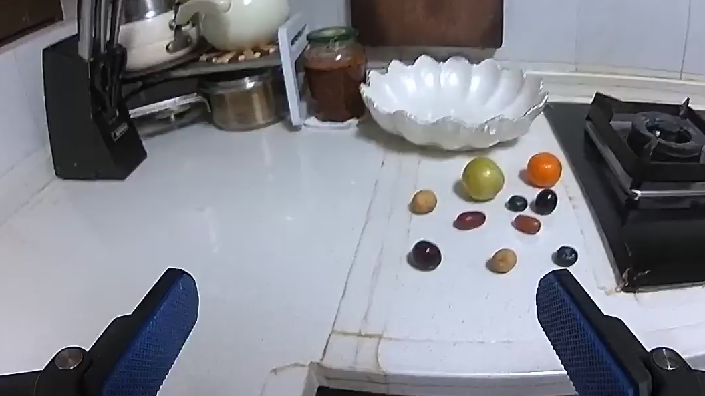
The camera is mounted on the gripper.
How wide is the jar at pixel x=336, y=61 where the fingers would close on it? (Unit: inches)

It measures about 3.7 in.

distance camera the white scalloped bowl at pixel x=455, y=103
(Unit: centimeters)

It's roughly 68.5 cm from the lens.

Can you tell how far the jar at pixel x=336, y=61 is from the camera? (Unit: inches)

24.4 in.

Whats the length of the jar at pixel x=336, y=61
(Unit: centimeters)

15.3 cm, roughly.

